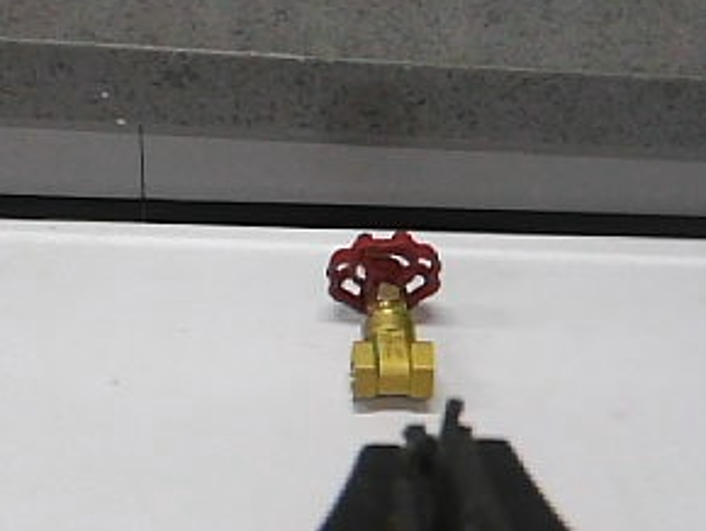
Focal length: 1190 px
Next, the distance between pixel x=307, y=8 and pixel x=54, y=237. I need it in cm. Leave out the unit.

16.6

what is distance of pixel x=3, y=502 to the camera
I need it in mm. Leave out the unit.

451

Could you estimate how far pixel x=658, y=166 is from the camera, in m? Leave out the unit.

0.599

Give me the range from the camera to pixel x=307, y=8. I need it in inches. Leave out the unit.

23.3

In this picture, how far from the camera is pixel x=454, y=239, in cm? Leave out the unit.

61.1

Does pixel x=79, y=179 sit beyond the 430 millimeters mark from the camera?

yes

